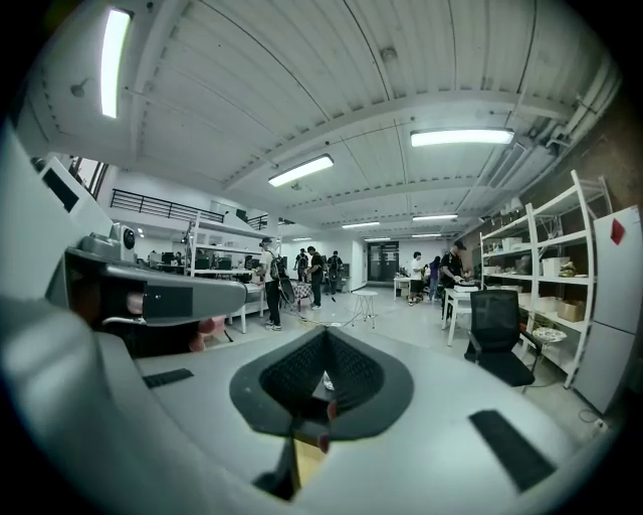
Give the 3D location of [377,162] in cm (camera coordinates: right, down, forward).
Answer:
(87.6, -150.5, 223.5)

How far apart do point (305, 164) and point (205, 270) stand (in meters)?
2.328

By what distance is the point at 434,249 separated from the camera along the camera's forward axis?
5095mm

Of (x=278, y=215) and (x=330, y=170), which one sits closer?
(x=330, y=170)

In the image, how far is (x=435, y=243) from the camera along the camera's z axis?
5056 mm

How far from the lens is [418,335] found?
212.6cm

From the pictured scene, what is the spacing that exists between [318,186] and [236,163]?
173.2 cm

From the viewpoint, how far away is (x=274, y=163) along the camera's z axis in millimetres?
2076

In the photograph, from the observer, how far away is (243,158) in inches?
84.38

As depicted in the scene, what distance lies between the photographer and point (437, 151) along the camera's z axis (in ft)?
5.595

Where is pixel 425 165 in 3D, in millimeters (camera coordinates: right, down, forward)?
(1712, -1481, 2083)

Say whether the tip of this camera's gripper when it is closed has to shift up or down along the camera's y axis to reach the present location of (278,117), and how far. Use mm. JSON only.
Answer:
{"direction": "up", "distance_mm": 1677}

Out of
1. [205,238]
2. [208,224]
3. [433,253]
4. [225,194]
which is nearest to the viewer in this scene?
[208,224]

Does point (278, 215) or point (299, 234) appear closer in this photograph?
point (278, 215)

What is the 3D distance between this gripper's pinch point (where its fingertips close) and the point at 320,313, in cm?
373.6

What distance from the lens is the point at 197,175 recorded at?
96.20 inches

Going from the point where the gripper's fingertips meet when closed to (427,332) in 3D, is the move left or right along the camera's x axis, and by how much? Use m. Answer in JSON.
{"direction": "right", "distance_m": 1.811}

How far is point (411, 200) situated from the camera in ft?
11.362

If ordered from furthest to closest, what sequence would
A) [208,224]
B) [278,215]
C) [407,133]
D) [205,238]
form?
[205,238]
[278,215]
[208,224]
[407,133]

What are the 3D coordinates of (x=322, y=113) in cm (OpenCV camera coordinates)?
(-3.2, -160.7, 137.7)

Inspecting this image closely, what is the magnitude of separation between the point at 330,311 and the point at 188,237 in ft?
11.590

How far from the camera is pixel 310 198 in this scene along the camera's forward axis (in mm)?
3815

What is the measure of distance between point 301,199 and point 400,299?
4461 mm

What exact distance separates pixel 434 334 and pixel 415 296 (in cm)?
250.5

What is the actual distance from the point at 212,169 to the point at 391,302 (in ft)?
18.810

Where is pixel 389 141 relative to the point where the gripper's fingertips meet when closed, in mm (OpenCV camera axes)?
(909, -1609, 1634)
